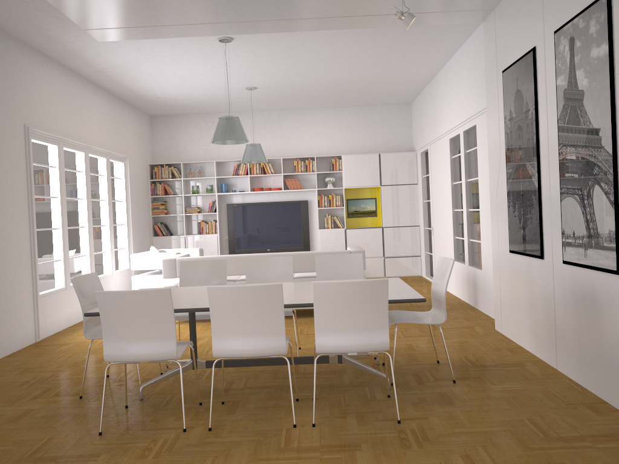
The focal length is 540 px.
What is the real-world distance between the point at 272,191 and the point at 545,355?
6948 millimetres

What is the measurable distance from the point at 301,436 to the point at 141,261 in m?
5.72

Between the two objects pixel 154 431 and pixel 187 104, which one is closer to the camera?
pixel 154 431

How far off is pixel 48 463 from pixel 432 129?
25.2 ft

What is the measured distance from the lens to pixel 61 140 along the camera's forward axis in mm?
7049

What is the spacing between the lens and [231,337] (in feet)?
11.2

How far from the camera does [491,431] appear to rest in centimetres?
320

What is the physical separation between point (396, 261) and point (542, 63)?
21.8ft

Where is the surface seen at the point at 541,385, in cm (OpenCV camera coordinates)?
(171, 122, 396)

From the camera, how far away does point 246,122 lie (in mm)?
11053

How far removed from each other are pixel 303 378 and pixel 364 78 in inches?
224

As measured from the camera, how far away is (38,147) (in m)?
6.56

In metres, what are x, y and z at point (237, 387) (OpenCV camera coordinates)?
(-0.57, 1.32, 4.24)

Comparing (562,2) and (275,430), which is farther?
(562,2)

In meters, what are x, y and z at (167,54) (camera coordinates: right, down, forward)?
(-1.85, -2.17, 6.98)

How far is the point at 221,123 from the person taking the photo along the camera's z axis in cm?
636

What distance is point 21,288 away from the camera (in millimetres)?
5961

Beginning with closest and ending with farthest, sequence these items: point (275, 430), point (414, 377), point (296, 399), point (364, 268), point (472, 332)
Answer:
point (275, 430) < point (296, 399) < point (414, 377) < point (472, 332) < point (364, 268)

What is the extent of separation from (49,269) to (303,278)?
3178 mm

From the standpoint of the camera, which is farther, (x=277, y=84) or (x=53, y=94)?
(x=277, y=84)

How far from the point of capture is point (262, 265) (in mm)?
5386

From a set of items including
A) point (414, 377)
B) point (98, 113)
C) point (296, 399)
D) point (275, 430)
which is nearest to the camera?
point (275, 430)

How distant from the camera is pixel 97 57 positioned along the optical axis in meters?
6.95
